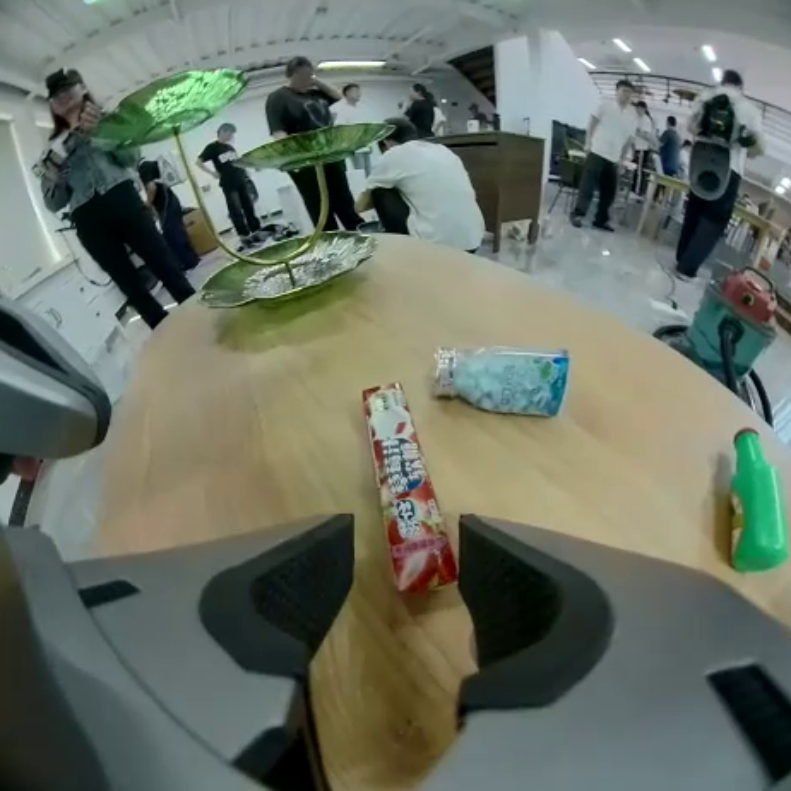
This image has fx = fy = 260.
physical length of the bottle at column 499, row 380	79 mm
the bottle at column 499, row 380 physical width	38 mm
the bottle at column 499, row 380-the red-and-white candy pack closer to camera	the red-and-white candy pack
